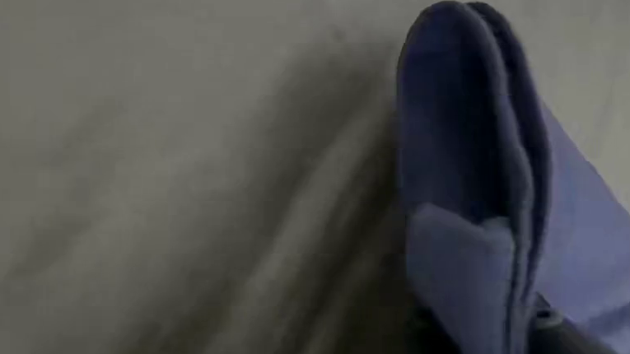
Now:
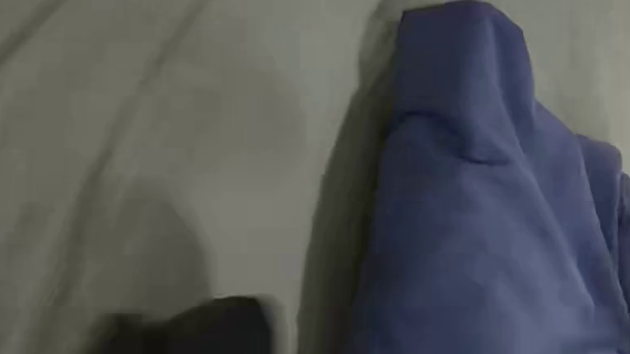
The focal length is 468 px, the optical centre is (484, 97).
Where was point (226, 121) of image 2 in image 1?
hidden
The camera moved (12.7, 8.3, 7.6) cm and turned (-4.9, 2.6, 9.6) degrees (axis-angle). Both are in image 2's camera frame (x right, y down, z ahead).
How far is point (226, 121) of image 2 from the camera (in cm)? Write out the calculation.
In image 1: hidden, so can't triangulate
Estimated depth ≈ 12.9 cm
